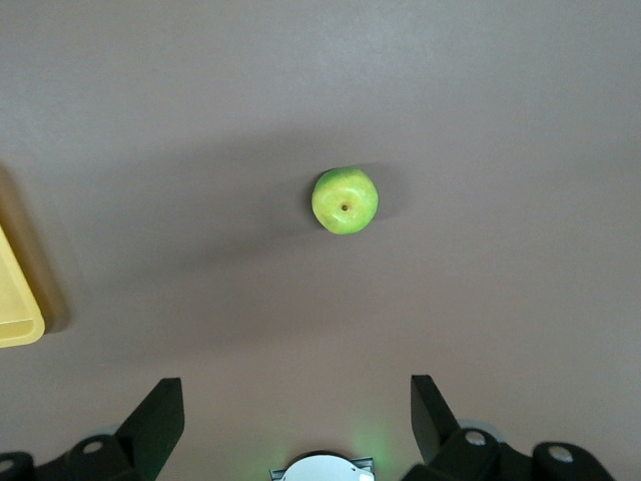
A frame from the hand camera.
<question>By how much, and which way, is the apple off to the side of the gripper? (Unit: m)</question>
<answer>Right: 0.038m.</answer>
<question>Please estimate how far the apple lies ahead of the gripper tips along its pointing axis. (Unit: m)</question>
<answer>0.297m.</answer>
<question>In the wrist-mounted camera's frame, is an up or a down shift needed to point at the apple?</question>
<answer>Up.</answer>
